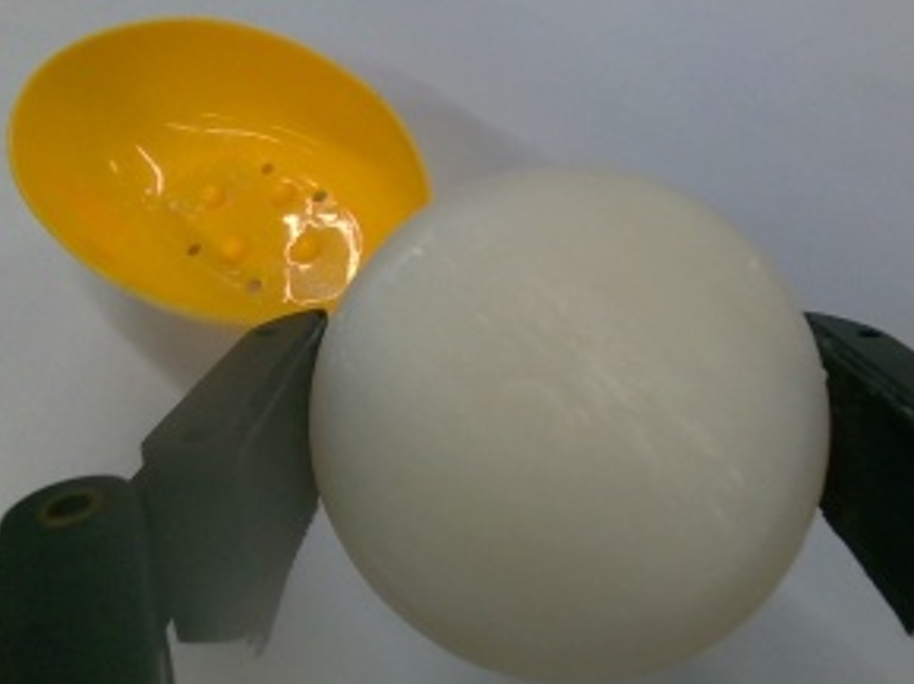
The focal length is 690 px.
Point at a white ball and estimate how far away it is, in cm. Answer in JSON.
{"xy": [568, 398], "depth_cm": 7.3}
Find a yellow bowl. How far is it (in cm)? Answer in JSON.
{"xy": [219, 174], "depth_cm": 20.3}
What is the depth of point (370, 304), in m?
0.079
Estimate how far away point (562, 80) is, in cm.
23.3
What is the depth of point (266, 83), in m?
0.193
